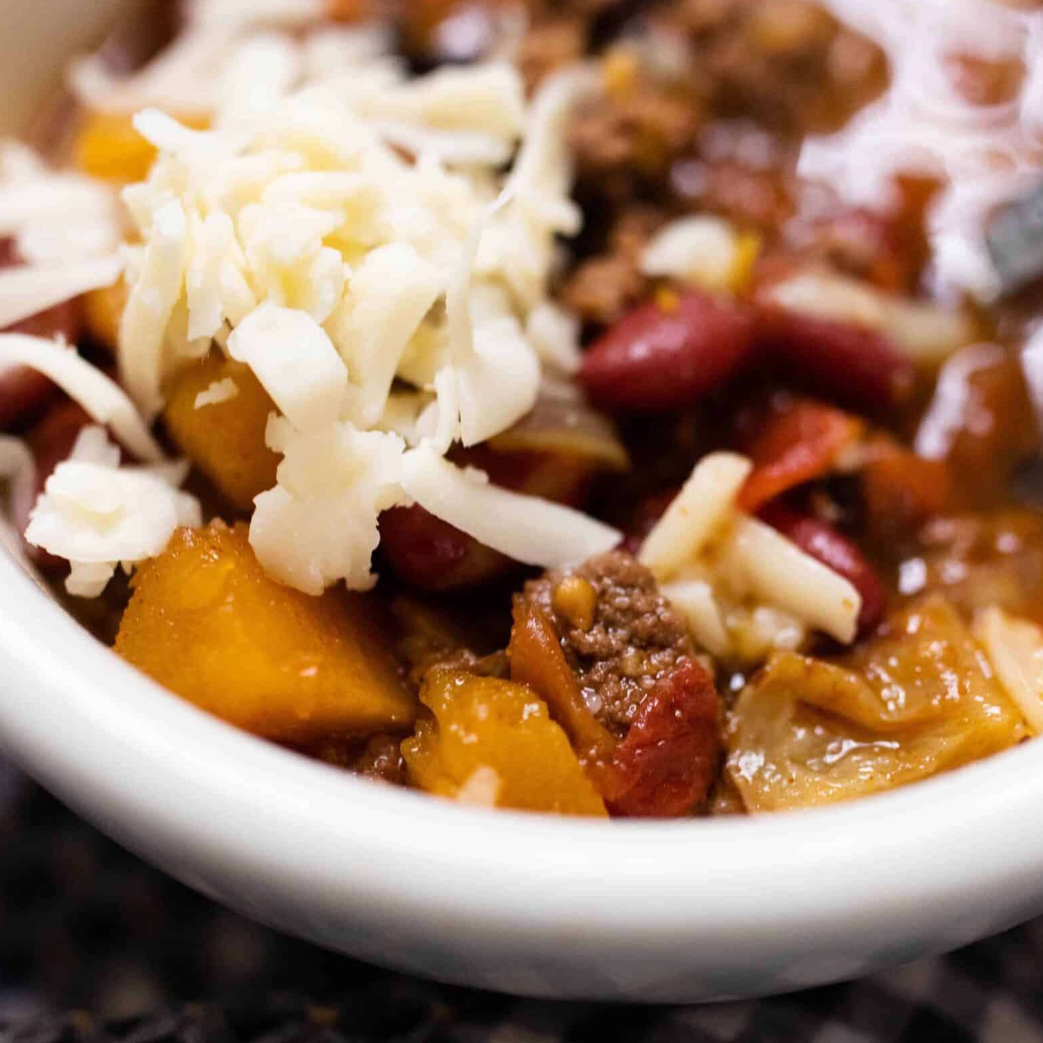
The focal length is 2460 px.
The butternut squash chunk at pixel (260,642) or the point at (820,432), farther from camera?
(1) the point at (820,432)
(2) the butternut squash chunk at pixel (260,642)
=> (1)
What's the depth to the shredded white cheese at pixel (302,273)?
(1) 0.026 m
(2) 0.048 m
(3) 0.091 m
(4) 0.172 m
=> (4)
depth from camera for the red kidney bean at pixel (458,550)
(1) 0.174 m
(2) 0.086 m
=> (1)
